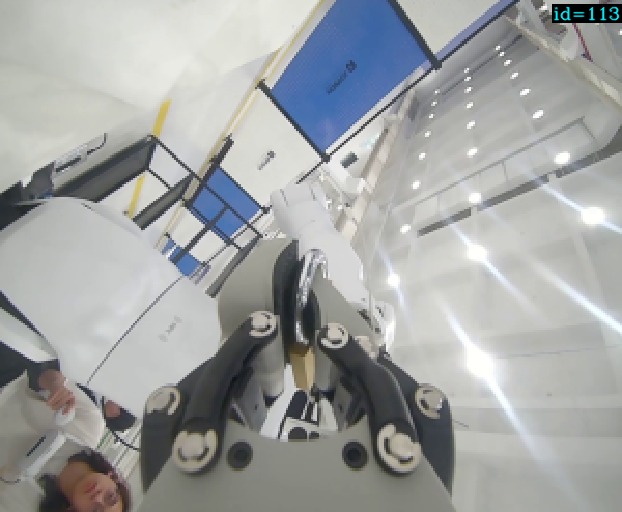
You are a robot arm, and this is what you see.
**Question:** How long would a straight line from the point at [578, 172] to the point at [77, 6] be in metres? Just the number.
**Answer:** 10.02

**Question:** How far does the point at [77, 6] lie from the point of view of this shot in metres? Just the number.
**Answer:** 0.13

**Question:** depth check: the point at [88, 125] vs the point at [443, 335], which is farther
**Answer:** point at [443, 335]

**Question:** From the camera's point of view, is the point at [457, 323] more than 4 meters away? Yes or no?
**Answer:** yes

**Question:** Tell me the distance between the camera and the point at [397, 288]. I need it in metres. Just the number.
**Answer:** 8.74

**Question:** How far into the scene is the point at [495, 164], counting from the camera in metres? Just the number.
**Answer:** 8.27

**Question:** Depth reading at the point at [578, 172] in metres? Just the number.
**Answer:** 6.89

